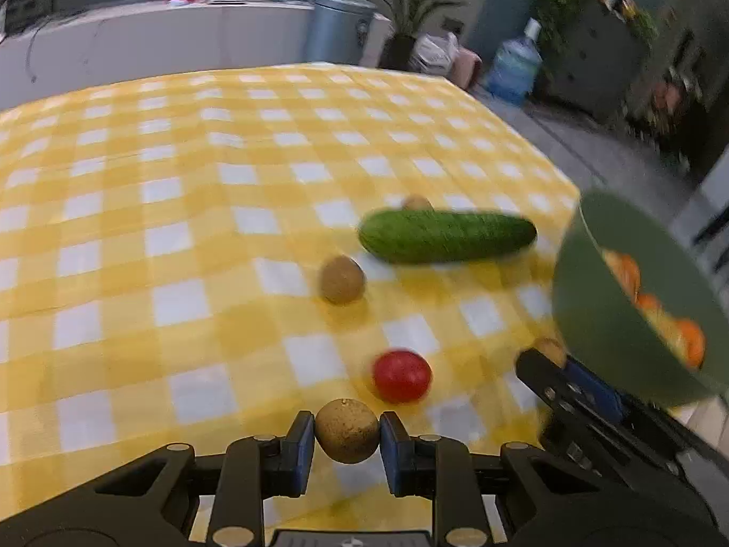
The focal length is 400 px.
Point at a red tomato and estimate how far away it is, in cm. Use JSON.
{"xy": [402, 374], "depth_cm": 19.4}
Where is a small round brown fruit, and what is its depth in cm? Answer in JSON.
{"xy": [347, 437], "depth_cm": 13.0}
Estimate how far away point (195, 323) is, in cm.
20.1
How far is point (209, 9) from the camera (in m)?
1.051
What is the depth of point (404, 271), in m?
0.264
